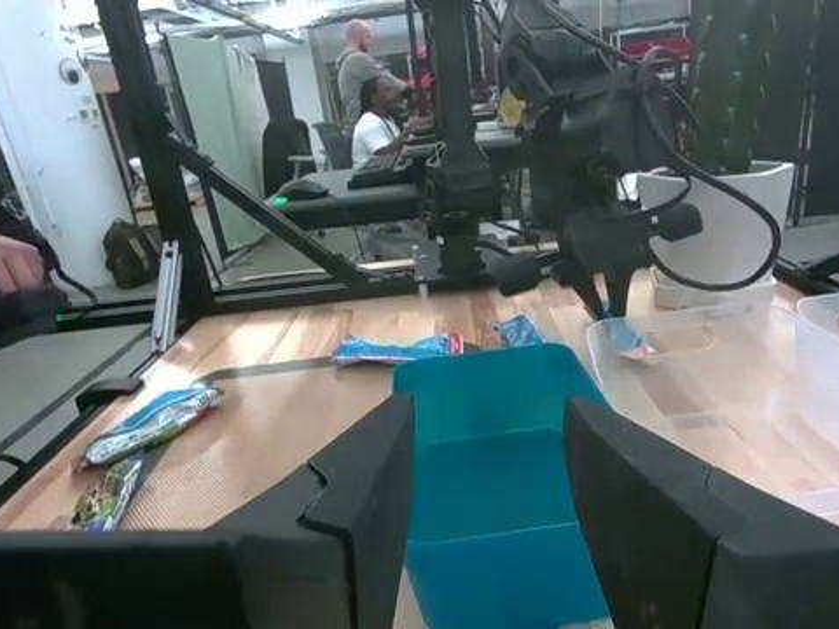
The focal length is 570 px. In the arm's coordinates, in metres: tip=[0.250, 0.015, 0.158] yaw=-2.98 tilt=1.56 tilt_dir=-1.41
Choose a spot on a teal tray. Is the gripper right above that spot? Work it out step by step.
Teal tray: at (486, 456)
Going straight down, the gripper lands: below the image
Gap right in the image ~ 0.012 m
Gap up in the image ~ 0.247 m
Image right, in the arm's axes = (cos(yaw), sin(yaw)) = (cos(-2.98), sin(-2.98)) = (-0.987, -0.161)
Image up, in the arm's axes = (-sin(yaw), cos(yaw)) = (0.161, -0.987)
Move = gap right * image right + gap up * image up = 0.012 * (-0.987, -0.161) + 0.247 * (0.161, -0.987) = (0.028, -0.246) m
Target = tip + move = (0.250, 0.015) + (0.028, -0.246) = (0.278, -0.231) m
Length of the move = sqrt(0.028**2 + (-0.246)**2) = 0.248 m
Lined up (within 0.02 m)? 0.248 >= 0.02, so no
